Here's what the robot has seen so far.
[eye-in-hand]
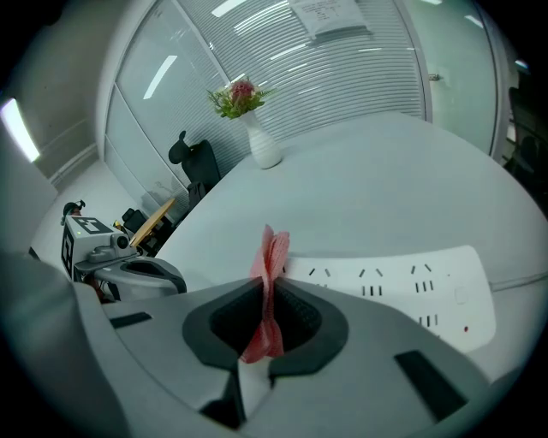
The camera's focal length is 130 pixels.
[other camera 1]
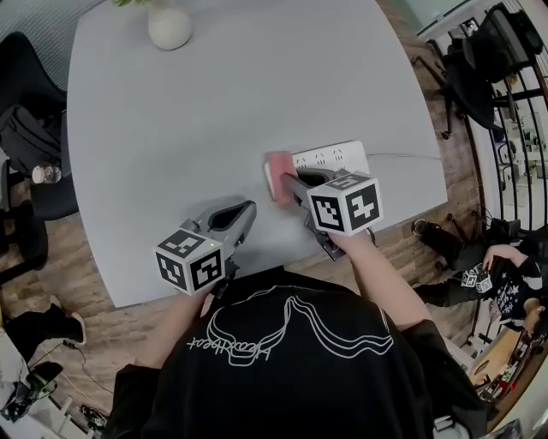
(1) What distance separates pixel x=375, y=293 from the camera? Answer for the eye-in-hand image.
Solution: Roughly 7.3 centimetres from the viewpoint.
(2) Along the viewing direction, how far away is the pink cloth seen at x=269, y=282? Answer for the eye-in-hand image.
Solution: About 9.5 centimetres from the camera.
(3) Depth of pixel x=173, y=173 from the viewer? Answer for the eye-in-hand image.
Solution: Estimated at 136.9 centimetres.
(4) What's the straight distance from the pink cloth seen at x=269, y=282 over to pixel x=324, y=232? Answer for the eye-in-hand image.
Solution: About 11.5 centimetres apart.
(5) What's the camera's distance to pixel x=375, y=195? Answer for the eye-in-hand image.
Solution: That's 17.5 centimetres.
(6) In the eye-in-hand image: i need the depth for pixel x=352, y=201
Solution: 19.2 centimetres, roughly.
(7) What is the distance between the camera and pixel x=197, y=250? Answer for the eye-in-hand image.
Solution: I'd say 28.9 centimetres.
